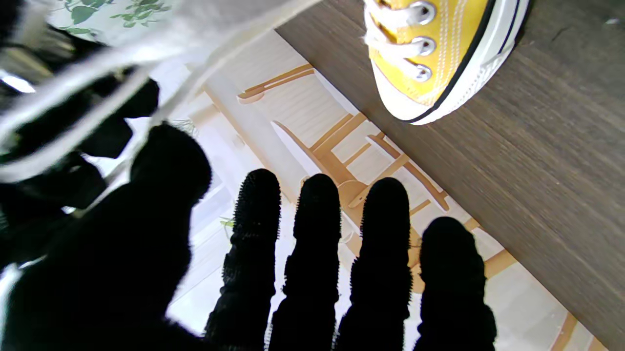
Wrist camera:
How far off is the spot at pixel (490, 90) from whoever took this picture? around 16.0 centimeters
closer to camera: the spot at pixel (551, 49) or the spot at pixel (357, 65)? the spot at pixel (551, 49)
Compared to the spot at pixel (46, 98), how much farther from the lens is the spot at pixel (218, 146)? around 32.0 centimeters
